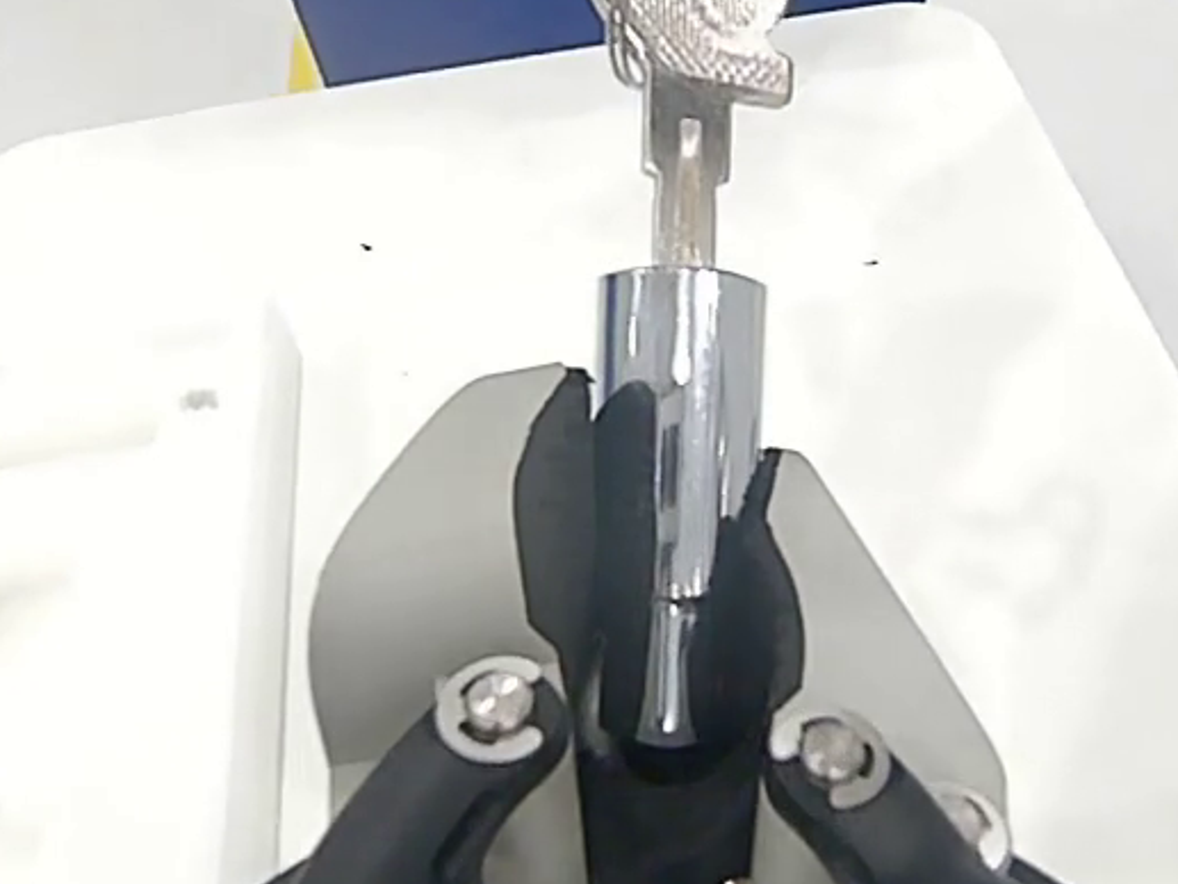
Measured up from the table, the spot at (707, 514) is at 283 mm.
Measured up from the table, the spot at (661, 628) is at 279 mm.
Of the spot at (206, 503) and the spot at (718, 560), the spot at (718, 560) is higher.
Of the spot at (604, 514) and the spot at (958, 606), the spot at (958, 606) is lower.
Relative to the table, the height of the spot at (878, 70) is 0 mm.
